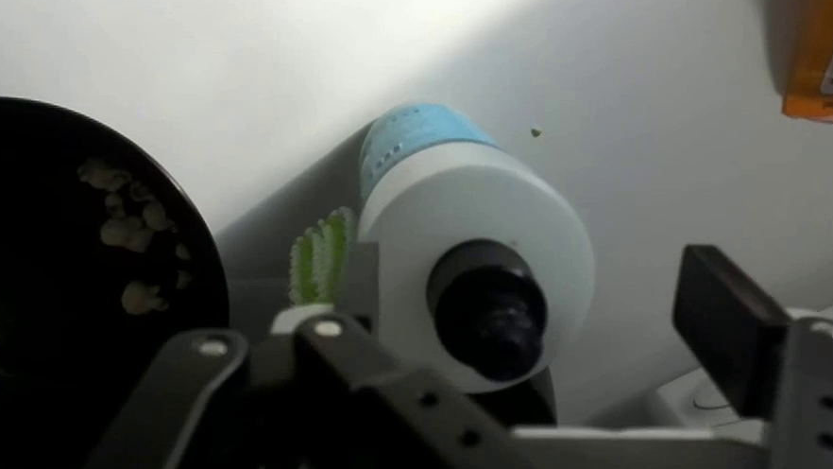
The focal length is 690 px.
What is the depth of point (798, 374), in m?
0.10
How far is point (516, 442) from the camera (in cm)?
8.7
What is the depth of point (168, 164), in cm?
34.0
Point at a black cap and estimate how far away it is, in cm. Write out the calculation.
Position in the image: (484, 291)
Endpoints: (467, 242), (511, 380)
Apparent size = sqrt((511 - 467)^2 + (380 - 242)^2) = 145 px
True size ≈ 3.4 cm
Distance from the camera = focal length * true size / apparent size = 690 * 3.4 / 145 = 16.2 cm
